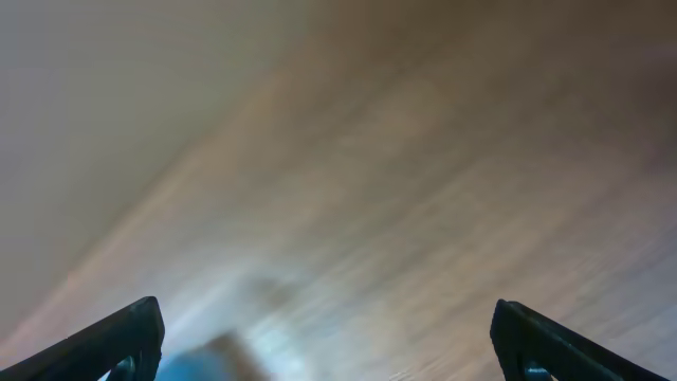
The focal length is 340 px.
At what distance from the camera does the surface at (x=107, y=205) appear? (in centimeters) 43.7
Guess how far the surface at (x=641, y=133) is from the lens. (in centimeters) 27.8
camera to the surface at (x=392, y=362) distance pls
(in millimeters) 312
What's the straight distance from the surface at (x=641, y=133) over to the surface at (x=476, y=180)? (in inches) 5.2
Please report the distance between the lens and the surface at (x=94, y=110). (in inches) 13.0
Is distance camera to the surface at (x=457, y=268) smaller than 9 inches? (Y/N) N.
